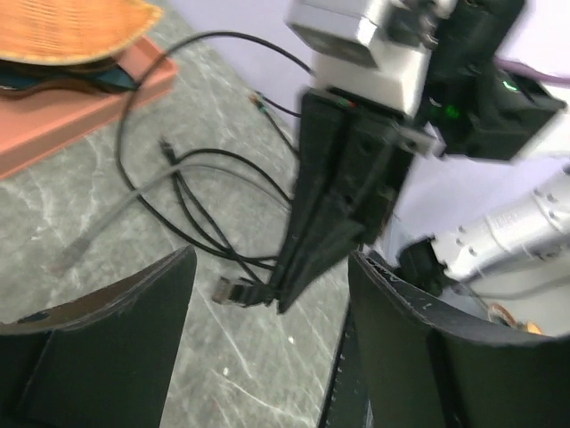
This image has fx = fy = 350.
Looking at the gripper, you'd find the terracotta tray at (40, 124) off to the left in this shot.
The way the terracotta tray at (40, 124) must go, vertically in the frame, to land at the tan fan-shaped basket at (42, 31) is up.
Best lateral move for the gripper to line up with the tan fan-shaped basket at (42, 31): left.
